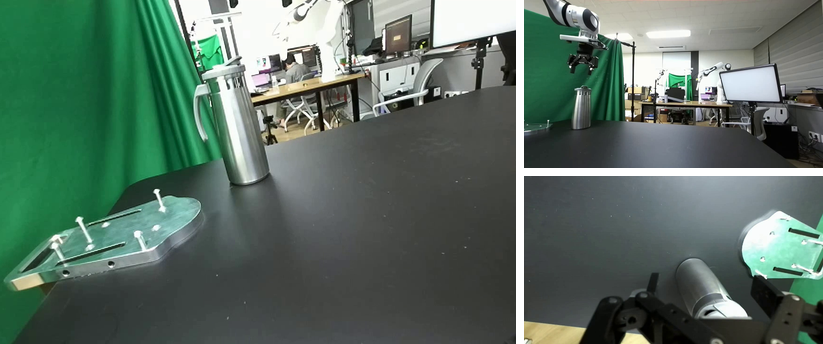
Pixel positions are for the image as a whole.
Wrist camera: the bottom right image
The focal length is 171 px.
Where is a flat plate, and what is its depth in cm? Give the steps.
Pixel: (780, 250)
Edges: (780, 278), (781, 211)
Size in pixels = √((781 − 780)² + (278 − 211)²) = 67 px
Actual size ≈ 19.1 cm
Depth = focal length × actual size ÷ size in pixels = 171 × 19.1 ÷ 67 = 48.7 cm
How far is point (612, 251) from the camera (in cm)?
45.2
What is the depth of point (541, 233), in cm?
42.1
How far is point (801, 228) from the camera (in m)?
0.464
